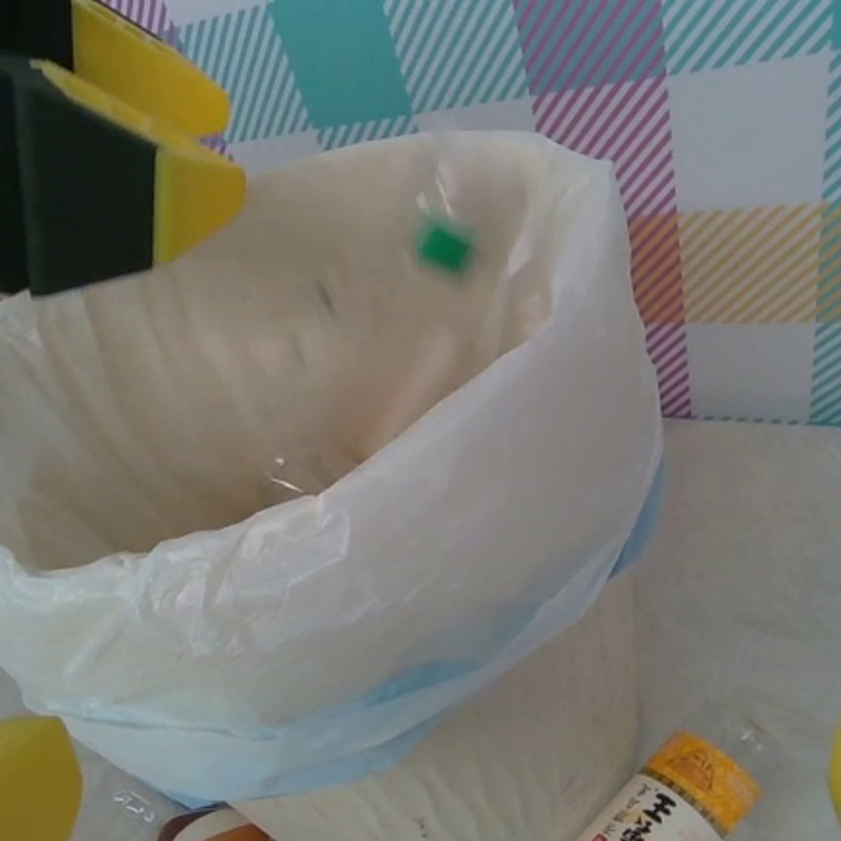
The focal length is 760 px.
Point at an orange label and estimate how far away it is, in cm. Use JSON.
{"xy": [688, 764], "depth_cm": 34.2}
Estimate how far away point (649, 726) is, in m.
0.421
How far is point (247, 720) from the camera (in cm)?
18.8
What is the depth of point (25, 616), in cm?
17.9
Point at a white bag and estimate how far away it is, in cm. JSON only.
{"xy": [54, 457], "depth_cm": 32.8}
